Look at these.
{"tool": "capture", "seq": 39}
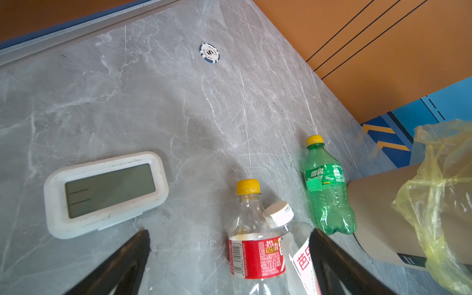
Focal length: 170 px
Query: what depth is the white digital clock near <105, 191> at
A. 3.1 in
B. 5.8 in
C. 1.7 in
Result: B
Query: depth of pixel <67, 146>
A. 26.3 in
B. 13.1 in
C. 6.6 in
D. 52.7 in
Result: C
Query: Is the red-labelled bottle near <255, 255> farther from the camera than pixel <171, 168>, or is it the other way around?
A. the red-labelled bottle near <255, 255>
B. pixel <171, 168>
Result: B
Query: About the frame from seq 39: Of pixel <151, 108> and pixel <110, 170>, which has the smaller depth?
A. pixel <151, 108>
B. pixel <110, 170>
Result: B
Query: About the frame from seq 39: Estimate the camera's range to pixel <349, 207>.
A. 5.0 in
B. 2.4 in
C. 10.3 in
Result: C
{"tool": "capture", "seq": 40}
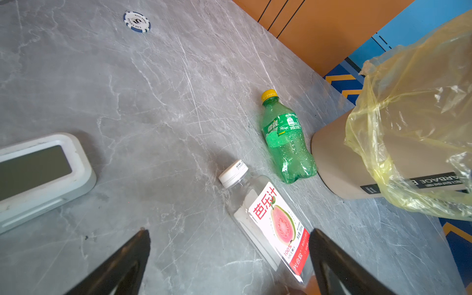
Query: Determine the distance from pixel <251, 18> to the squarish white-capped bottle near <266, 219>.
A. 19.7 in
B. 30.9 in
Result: A
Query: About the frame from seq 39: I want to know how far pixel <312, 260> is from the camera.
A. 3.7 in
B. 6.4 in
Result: A
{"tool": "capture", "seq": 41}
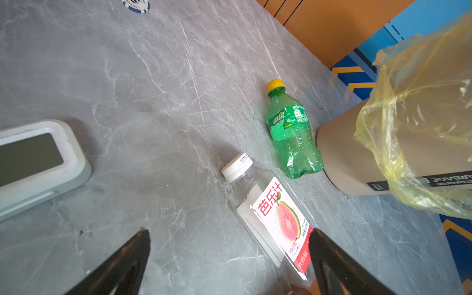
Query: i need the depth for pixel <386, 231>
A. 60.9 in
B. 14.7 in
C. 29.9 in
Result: B
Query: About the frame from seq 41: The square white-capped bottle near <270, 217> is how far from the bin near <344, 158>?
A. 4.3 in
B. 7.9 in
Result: B
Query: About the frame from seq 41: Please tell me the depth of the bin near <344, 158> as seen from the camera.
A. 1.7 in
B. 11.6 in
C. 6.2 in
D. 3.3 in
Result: B
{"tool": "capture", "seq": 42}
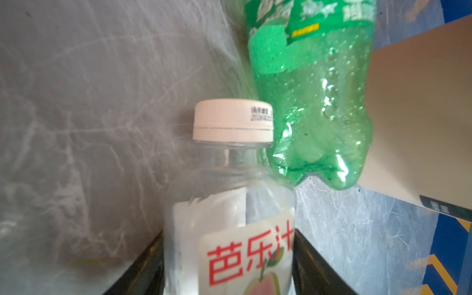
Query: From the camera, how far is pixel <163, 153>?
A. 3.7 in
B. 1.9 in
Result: A
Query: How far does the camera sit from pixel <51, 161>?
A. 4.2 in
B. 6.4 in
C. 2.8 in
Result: C
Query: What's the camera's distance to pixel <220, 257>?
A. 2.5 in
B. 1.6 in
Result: A
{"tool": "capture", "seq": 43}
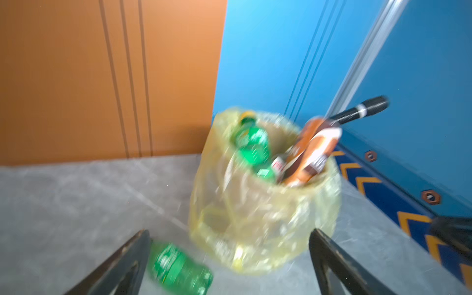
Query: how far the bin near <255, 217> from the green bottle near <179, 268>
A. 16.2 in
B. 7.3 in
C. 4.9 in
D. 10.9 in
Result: B
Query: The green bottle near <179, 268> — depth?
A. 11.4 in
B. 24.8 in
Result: A
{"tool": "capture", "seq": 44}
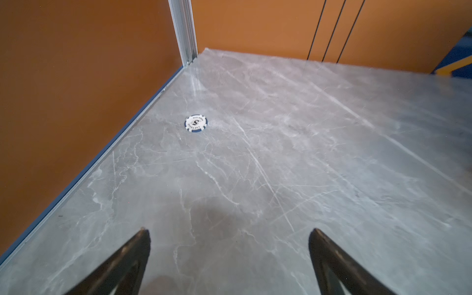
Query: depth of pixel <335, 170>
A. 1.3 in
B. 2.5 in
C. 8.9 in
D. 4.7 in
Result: C
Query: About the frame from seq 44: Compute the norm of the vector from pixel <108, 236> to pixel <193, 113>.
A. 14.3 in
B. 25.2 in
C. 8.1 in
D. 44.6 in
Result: C
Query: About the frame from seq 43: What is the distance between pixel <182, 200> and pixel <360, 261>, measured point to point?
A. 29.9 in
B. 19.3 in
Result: B
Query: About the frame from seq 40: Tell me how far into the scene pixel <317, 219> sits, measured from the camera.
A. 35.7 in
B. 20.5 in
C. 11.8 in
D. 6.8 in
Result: C
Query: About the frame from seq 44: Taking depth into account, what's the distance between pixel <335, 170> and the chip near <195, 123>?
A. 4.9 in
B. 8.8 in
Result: B
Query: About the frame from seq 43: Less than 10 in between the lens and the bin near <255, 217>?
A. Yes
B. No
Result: A
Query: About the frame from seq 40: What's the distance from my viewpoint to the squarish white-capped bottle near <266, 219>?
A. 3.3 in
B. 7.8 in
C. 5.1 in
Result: B
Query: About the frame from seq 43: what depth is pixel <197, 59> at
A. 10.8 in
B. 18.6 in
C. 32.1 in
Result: B
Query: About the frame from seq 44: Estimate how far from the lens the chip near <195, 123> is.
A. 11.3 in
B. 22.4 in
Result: A
